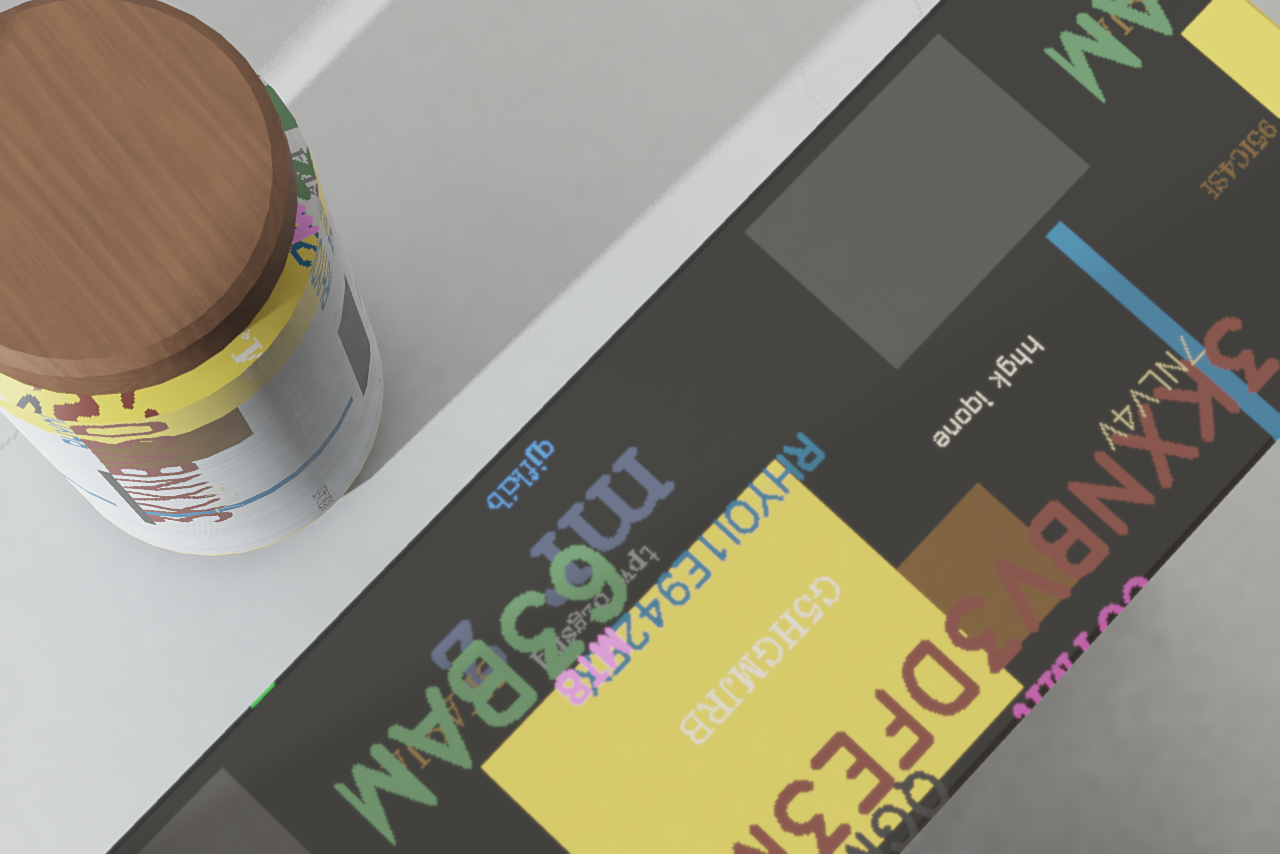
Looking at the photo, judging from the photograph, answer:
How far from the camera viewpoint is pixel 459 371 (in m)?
0.52

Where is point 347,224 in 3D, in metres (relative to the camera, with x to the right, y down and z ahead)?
(-0.056, -0.039, 0.527)

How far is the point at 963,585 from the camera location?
0.973 feet

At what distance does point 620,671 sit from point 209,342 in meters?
0.12

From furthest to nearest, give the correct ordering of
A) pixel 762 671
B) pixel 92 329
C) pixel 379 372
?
pixel 379 372
pixel 92 329
pixel 762 671

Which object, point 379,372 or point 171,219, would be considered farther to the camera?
point 379,372

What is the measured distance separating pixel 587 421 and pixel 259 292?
0.10 m

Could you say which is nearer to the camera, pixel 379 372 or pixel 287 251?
pixel 287 251

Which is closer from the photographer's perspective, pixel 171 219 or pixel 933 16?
pixel 933 16

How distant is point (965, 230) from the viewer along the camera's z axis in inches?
12.02

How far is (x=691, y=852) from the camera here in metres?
0.29

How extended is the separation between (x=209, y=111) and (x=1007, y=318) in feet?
0.45

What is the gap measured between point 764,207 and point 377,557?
8.74 inches

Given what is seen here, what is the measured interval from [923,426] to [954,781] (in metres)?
0.04

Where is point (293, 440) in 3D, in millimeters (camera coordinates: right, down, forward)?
(-57, 2, 453)

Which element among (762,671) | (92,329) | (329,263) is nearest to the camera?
(762,671)

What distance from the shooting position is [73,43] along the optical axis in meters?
0.39

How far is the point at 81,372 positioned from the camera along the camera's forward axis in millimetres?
383

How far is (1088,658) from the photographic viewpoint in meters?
0.51

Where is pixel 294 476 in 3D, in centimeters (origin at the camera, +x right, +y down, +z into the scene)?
(-5.9, 0.9, 47.1)

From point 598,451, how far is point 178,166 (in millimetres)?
114

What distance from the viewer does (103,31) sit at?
392 mm

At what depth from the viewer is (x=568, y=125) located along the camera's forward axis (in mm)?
532
